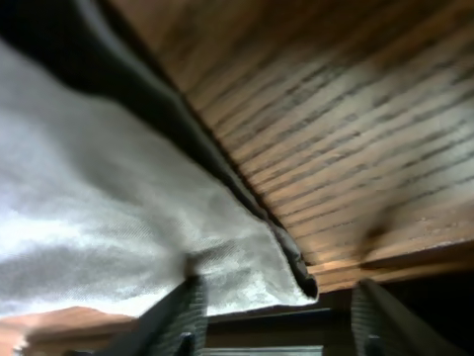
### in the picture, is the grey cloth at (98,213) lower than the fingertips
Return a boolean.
False

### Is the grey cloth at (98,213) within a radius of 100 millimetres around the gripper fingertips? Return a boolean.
True

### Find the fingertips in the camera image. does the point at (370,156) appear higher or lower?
Higher

